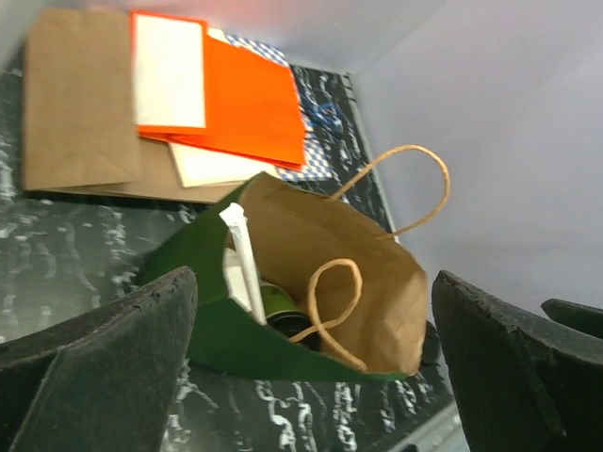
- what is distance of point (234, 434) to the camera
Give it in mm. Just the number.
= 517
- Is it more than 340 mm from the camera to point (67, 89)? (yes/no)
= Yes
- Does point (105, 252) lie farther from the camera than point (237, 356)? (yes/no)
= Yes
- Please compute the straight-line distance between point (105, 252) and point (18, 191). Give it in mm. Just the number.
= 111
